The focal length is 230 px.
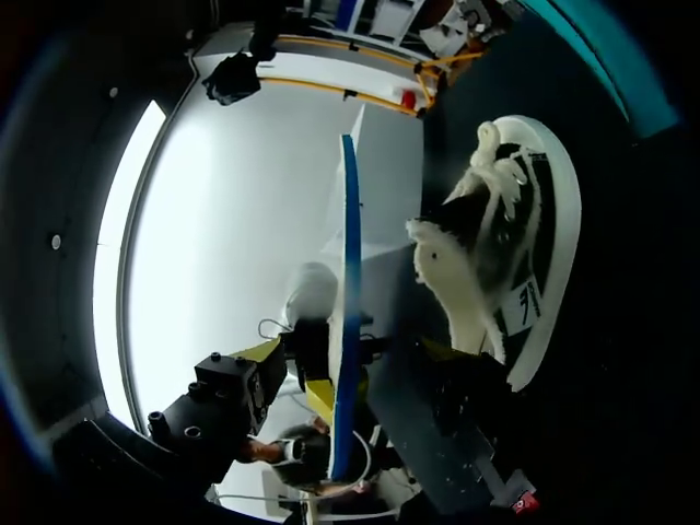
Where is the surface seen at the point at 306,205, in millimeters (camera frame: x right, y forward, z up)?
(-322, 1619, 399)

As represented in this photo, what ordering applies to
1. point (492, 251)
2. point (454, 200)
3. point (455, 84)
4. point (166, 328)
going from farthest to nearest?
point (166, 328), point (455, 84), point (454, 200), point (492, 251)

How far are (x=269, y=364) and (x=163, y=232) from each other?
1975 mm

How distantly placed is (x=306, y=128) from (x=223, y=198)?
87.0cm

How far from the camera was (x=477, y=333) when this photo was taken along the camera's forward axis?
18.0 cm

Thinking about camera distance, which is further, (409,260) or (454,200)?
(409,260)

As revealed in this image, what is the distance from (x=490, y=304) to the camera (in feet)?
0.393

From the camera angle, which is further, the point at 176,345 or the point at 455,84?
the point at 176,345

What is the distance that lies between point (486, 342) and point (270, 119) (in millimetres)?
2068

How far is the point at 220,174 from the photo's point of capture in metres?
1.502

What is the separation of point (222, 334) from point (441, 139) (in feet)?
5.615

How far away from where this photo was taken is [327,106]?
1709 mm

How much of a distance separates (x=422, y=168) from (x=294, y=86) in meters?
2.028

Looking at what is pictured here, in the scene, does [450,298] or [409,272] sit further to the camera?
[409,272]

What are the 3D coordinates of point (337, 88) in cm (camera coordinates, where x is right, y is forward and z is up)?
(-8.8, 116.4, 108.8)

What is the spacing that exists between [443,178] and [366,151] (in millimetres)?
151

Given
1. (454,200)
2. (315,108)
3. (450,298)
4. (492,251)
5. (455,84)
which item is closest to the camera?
(492,251)

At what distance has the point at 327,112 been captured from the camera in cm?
170.4

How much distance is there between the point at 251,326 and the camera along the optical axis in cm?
148.0

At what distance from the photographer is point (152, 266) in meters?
1.355

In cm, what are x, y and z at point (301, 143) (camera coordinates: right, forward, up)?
(-39.6, 164.0, 92.3)

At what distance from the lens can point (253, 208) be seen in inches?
60.60

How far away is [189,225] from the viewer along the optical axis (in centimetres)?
143.6
